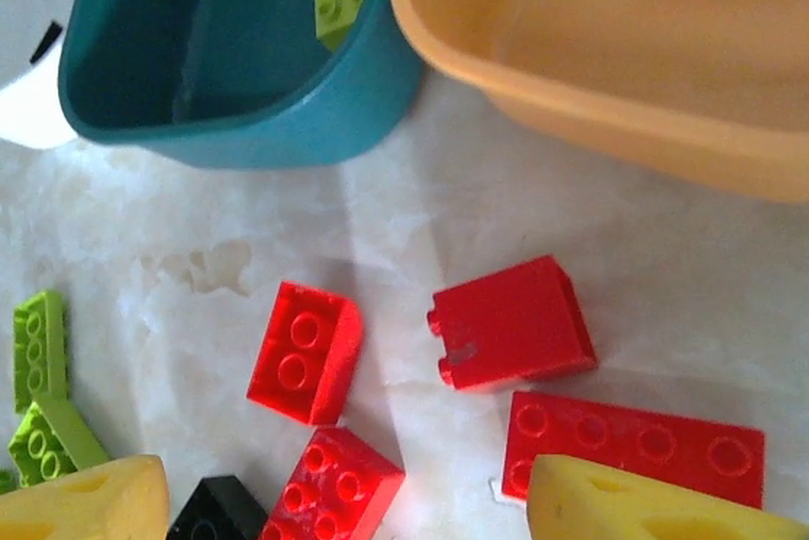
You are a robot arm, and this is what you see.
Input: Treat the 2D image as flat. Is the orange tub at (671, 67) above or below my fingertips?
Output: above
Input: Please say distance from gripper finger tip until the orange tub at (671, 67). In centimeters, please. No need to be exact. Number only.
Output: 17
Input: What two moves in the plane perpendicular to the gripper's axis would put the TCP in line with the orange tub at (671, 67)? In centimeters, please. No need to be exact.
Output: right 11 and up 5
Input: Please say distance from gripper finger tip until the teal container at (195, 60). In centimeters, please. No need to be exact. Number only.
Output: 27
